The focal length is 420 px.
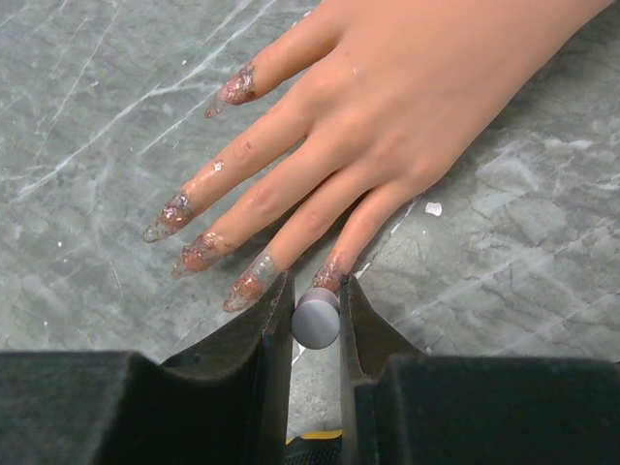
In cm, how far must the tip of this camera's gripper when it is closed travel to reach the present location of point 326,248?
4.7

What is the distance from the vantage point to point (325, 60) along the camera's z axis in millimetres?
166

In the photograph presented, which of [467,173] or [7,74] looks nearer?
[467,173]

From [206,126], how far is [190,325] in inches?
4.14

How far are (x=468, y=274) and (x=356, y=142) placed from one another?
2.85 inches

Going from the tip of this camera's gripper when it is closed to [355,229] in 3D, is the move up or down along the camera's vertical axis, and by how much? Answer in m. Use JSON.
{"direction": "up", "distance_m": 0.019}

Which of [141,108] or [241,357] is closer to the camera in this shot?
[241,357]

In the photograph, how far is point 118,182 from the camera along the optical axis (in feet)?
0.796

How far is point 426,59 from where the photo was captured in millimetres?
149

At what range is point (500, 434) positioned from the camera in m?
0.029

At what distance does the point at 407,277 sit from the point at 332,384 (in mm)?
57

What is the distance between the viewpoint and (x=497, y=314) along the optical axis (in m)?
0.167

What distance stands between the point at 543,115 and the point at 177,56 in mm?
197

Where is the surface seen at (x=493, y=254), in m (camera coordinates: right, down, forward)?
(0.077, 0.009, 0.171)

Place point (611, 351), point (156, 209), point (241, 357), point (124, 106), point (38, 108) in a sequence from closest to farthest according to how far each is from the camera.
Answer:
1. point (241, 357)
2. point (611, 351)
3. point (156, 209)
4. point (124, 106)
5. point (38, 108)

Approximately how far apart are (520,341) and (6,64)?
35.3cm

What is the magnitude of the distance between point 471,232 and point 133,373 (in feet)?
0.535

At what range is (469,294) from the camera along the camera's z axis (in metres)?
0.172

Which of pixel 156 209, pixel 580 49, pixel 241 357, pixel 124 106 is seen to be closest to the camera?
pixel 241 357

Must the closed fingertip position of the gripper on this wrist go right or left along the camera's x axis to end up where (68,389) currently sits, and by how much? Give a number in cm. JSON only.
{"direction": "left", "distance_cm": 2.2}

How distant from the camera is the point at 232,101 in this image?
184 mm

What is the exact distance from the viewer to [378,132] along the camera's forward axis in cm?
15.9

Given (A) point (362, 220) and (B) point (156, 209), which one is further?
(B) point (156, 209)

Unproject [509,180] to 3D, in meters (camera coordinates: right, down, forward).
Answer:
(0.085, -0.022, 0.175)

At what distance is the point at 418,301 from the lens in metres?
0.178

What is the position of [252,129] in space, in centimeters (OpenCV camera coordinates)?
(-2.4, -4.3, 17.6)

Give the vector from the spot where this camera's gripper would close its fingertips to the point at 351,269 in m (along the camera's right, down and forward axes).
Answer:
(0.015, -0.002, 0.035)
